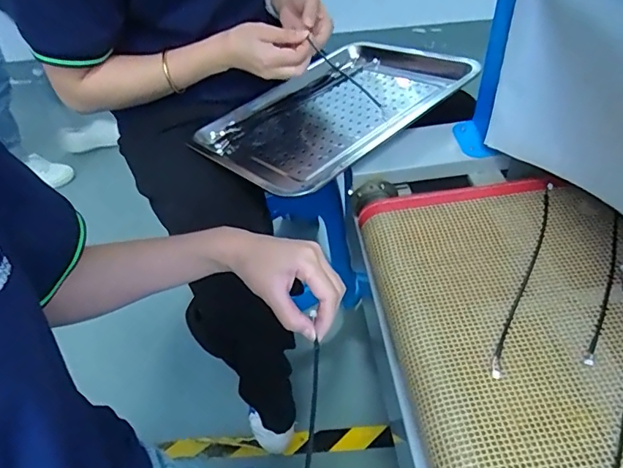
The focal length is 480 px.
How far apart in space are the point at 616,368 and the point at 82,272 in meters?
0.486

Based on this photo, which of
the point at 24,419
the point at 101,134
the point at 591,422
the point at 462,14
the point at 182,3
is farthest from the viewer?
the point at 462,14

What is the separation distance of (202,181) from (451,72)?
1.347 ft

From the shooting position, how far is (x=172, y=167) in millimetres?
732

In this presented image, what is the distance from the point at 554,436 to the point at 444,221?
0.257 metres

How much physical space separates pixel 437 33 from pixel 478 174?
4.922 ft

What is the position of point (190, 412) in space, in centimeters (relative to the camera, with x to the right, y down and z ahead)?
(-26.5, 39.0, 105.4)

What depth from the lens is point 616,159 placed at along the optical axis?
18.19 inches

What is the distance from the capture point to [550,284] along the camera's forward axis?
0.508m

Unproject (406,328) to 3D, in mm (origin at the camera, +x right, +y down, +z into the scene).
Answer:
(99, 99, 501)

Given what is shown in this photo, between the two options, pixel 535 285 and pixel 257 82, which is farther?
pixel 257 82

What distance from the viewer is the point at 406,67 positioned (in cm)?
79.1

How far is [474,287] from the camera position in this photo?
0.513 metres

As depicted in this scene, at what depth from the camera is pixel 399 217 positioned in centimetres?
58.9

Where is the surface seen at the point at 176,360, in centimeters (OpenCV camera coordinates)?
(-30.9, 29.1, 110.1)

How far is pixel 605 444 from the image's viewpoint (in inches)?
15.73

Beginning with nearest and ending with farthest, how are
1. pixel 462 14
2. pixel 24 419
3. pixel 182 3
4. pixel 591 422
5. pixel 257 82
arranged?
1. pixel 24 419
2. pixel 591 422
3. pixel 182 3
4. pixel 257 82
5. pixel 462 14

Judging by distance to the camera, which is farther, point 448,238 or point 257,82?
point 257,82

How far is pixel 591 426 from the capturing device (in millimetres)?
408

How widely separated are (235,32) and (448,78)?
32.2cm

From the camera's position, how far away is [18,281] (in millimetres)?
302

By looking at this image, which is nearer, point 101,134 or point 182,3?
point 182,3

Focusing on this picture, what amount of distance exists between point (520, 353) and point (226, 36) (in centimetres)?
55.1
